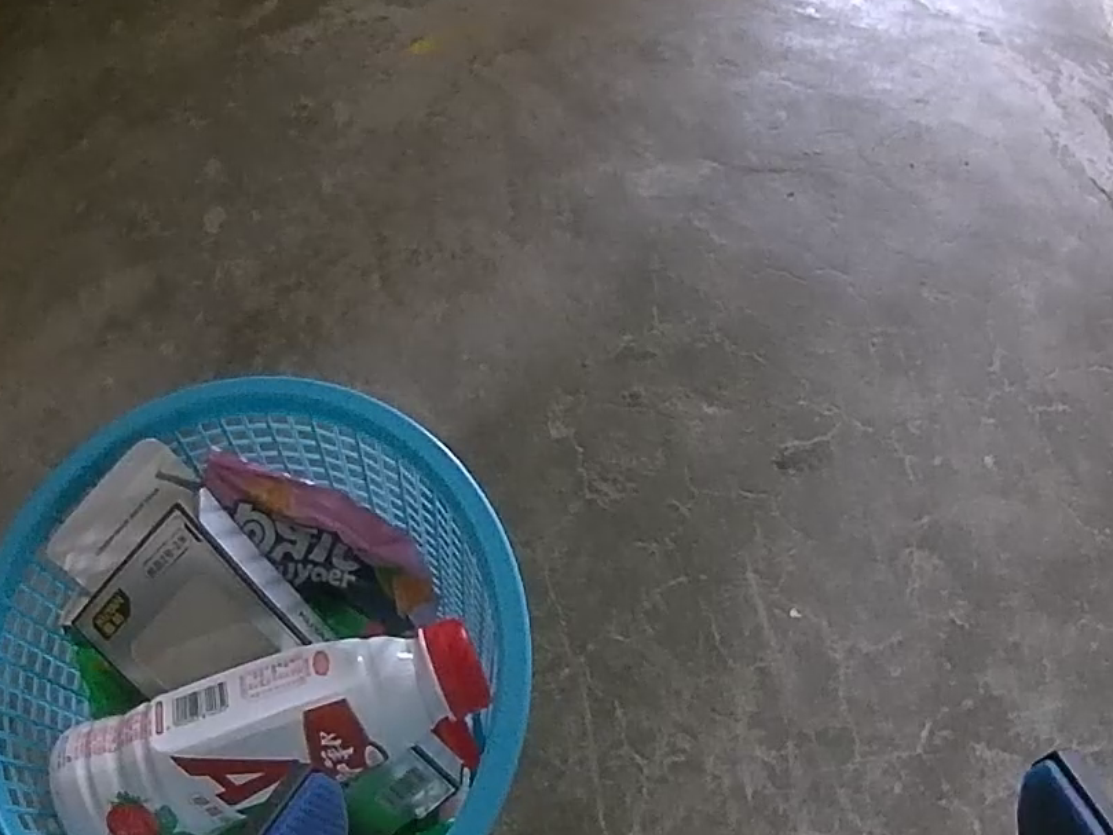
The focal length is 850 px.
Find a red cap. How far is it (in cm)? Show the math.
Location: (467, 695)
Edge pixels: (439, 622), (475, 713)
Apparent size = √((475 - 439)² + (713 - 622)²) = 98 px
Physical size ≈ 3.7 cm
Distance from the camera = focal length · physical size / apparent size = 850 · 3.7 / 98 = 32.1 cm
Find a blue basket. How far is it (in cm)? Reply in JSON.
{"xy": [329, 434], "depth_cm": 35.0}
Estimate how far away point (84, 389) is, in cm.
52.7
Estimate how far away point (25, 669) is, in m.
0.29
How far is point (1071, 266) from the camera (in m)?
0.66
